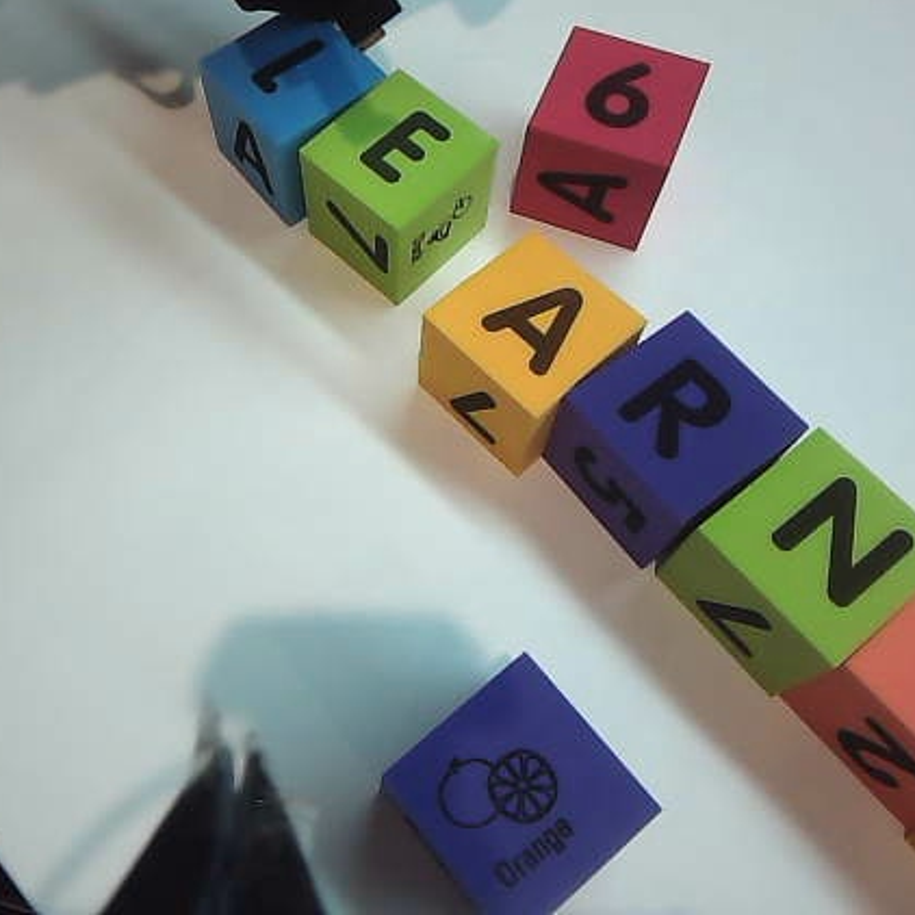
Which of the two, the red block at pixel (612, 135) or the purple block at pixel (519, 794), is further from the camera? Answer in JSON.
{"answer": "red block"}
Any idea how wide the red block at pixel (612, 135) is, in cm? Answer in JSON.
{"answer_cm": 5.1}
